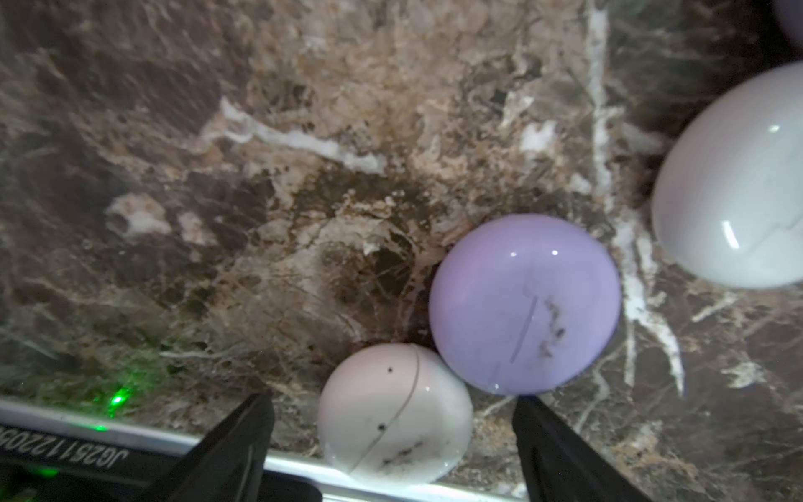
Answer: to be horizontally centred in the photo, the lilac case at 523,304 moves left.
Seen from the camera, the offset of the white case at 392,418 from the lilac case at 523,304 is 3.2 cm to the left, 3.2 cm down and 1.1 cm forward.
